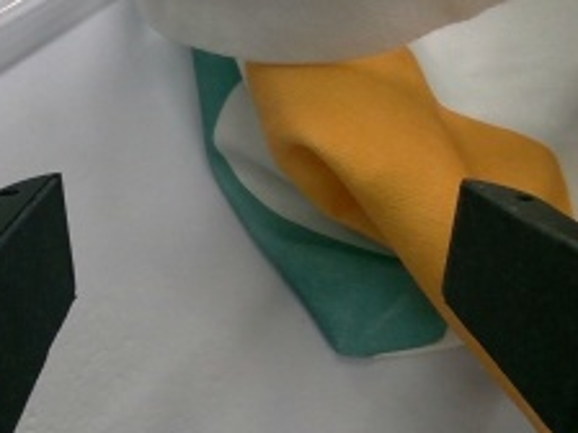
From the lens, the point at x=501, y=251 is about 9 centimetres away.
Checking the point at x=86, y=189 against the point at x=308, y=171, the one with less depth is the point at x=308, y=171.
In camera coordinates, the point at x=127, y=158 has a depth of 20 centimetres.
The point at x=285, y=341 lies at roughly 18 centimetres from the camera.
The camera is separated from the point at x=218, y=346 by 18 centimetres.
The depth of the point at x=94, y=264 is 18 centimetres.
Between the point at x=308, y=171 and the point at x=218, y=346, the distance is 7 centimetres.
